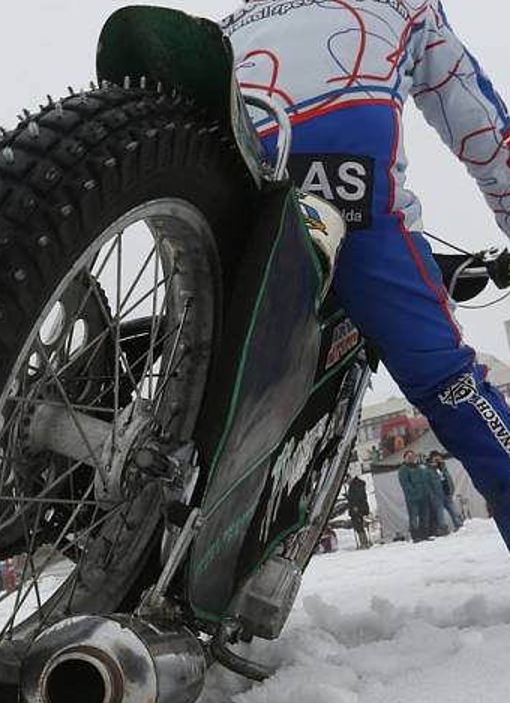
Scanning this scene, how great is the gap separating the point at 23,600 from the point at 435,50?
5.24 feet

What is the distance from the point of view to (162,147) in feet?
3.98

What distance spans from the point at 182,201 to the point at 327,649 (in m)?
0.91

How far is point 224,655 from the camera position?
136 cm

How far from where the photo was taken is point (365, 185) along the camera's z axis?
70.1 inches

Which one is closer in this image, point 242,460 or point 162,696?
point 162,696

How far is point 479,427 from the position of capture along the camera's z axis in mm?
1835

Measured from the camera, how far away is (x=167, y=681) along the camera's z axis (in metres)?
1.05

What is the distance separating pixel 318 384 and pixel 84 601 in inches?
26.9

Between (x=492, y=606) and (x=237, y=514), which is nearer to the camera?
(x=237, y=514)

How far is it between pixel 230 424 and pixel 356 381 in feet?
2.90

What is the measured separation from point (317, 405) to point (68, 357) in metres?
0.58

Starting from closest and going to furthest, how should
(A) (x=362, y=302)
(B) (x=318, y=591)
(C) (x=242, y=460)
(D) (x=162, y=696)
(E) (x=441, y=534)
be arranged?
1. (D) (x=162, y=696)
2. (C) (x=242, y=460)
3. (A) (x=362, y=302)
4. (B) (x=318, y=591)
5. (E) (x=441, y=534)

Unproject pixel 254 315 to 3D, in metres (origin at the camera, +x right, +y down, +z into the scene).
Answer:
(0.00, -0.06, 1.29)

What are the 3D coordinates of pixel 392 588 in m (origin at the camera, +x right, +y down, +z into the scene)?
(0.46, 0.79, 2.78)

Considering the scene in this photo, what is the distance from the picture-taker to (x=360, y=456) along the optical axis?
3453 cm

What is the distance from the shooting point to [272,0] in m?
2.06

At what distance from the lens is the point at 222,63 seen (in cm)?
134

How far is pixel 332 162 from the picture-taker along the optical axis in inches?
70.2

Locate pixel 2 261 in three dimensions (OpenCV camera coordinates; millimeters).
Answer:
(-298, -106, 973)

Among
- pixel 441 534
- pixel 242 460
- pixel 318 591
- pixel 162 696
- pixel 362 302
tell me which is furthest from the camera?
pixel 441 534

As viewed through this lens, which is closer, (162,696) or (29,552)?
(162,696)

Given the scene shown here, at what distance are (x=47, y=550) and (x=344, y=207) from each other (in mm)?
936
